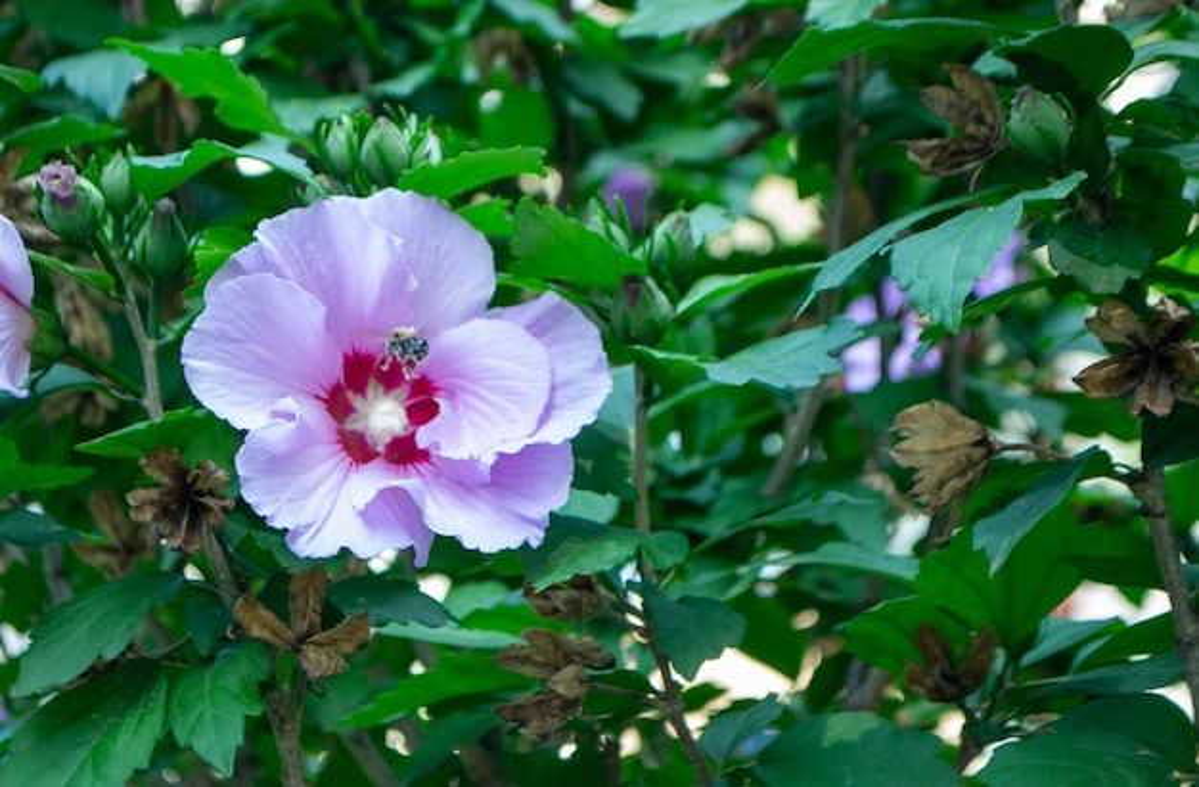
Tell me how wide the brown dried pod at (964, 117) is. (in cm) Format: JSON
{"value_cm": 2.2}

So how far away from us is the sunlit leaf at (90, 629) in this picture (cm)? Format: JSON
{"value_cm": 57.5}

